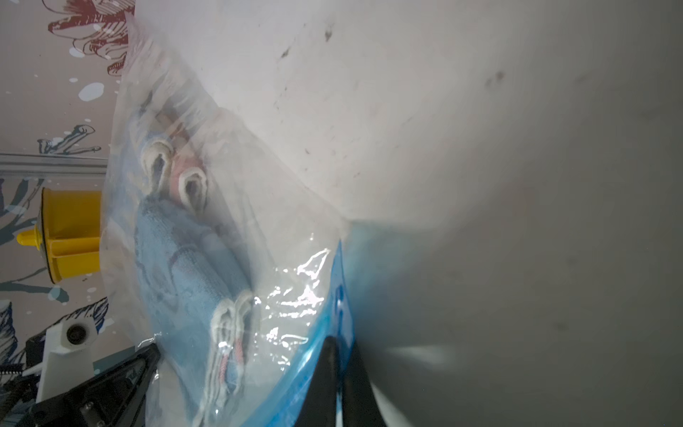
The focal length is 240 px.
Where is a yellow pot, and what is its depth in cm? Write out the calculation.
Pixel: (69, 237)
Edge pixels: (57, 282), (60, 191)
Size in the image = √((60 − 57)² + (282 − 191)²) = 91 px
Actual size ≈ 16.0 cm
Distance = focal length × actual size ÷ size in the image = 240 × 16.0 ÷ 91 = 42.2 cm
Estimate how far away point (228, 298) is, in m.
0.142
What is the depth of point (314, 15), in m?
0.096
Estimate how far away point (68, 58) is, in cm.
41.6
